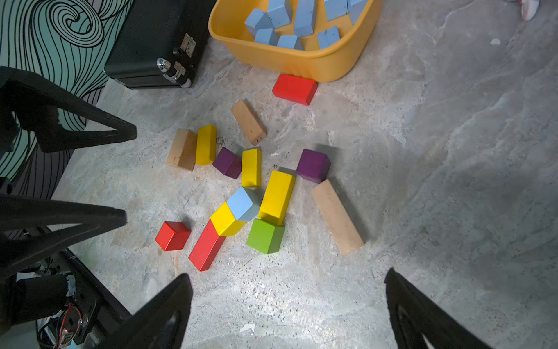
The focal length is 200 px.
[request] Give the along-axis distance from the fingertip plane to the blue brick at (258, 21). I need it in inches.
[reply] 12.6 in
[request] In the wrist camera image, what side-to-side and up-down translation aligns the tool tip with the red brick at (295, 89)? I need it in inches.
[reply] 0.5 in right, 2.4 in up
[request] How far in the gripper's pointing direction does the red brick at (295, 89) lie beyond the fingertips? I need it in inches.
[reply] 9.3 in
[request] Which way should I jog the tool to line it up with the yellow bin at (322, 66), left or right?
[reply] right
[request] If I want the fingers aimed exactly at the blue brick at (258, 21), how do I shift them without going forward? I need it in inches.
[reply] 1.7 in left, 5.9 in up
[request] Where does the yellow bin lie vertically with respect to the gripper's line of approach, according to the wrist camera? I need it in inches.
[reply] 3.5 in up
[request] Is the gripper going to be short of the yellow bin even after moving 5 in in the direction it points?
[reply] yes
